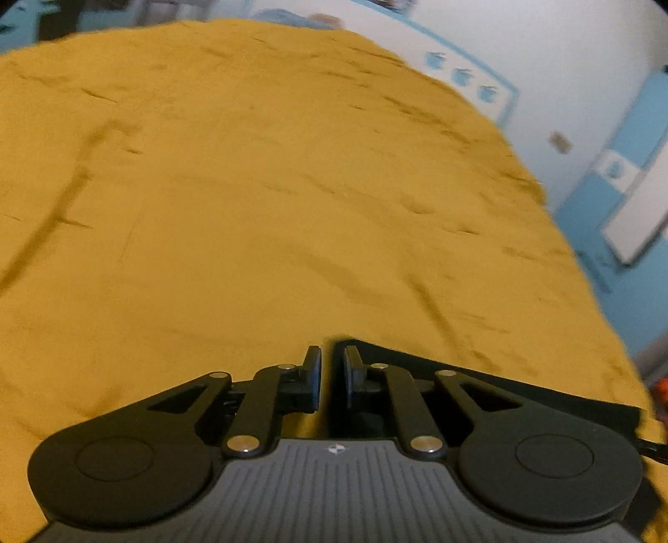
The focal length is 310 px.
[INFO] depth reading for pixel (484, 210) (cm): 55.3
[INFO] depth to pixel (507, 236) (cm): 51.2
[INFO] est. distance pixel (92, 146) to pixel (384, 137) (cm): 55.3
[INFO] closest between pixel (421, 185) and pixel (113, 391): pixel (113, 391)
